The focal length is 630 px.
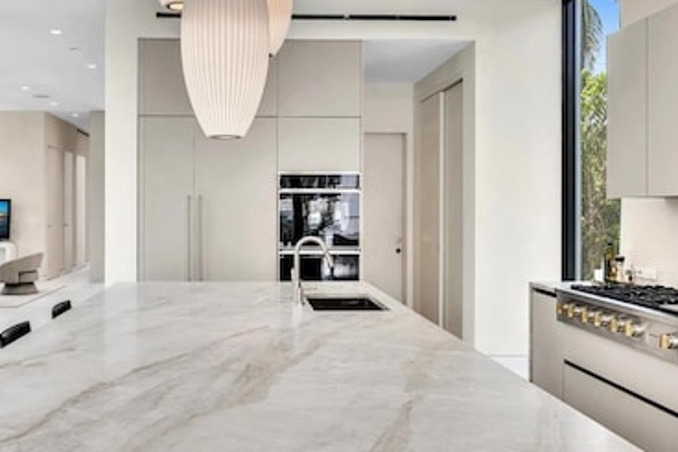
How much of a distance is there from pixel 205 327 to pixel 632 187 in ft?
7.89

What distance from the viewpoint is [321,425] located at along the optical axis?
120 cm

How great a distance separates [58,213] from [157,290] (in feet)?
29.9

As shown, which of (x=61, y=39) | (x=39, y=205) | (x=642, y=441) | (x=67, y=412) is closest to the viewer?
(x=67, y=412)

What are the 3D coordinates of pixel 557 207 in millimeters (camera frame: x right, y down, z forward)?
(1675, -143, 5199)

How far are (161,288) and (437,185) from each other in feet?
11.1

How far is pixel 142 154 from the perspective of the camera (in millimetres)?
4635

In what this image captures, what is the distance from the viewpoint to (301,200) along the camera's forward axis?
484 cm

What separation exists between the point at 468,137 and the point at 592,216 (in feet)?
3.55

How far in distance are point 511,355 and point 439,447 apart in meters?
4.30

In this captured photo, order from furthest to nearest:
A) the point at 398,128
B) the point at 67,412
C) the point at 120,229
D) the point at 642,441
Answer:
1. the point at 398,128
2. the point at 120,229
3. the point at 642,441
4. the point at 67,412

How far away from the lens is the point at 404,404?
1.36 meters

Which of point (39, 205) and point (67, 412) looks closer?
point (67, 412)

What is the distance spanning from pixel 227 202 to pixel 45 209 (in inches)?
278

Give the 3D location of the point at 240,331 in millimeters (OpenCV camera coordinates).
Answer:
(-338, 357, 2111)

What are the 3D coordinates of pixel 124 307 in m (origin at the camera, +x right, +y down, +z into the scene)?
(-0.92, 0.35, 2.59)

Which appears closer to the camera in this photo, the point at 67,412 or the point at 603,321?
the point at 67,412

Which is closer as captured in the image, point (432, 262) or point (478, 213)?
point (478, 213)

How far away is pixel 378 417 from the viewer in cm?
126

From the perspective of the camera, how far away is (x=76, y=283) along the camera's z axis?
10.3 meters

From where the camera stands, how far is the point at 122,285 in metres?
3.44

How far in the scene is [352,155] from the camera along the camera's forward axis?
16.1ft

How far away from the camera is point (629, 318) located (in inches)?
116
